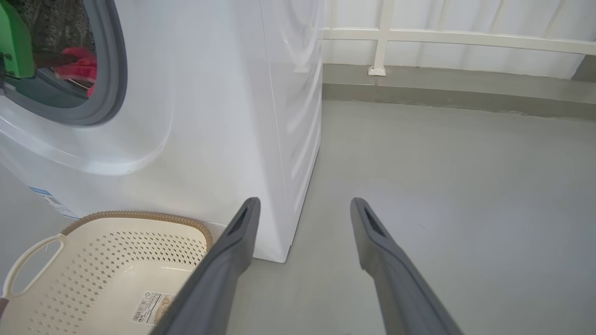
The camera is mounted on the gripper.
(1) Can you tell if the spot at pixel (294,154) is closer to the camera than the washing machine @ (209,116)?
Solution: no
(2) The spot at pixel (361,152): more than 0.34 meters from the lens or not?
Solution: yes
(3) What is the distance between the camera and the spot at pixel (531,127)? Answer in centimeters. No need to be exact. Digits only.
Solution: 70
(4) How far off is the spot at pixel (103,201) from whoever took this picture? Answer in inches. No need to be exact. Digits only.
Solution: 16
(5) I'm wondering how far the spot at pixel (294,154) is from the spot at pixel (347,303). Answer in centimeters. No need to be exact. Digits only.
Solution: 27
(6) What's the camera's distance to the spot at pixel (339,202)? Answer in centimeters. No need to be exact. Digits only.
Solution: 54
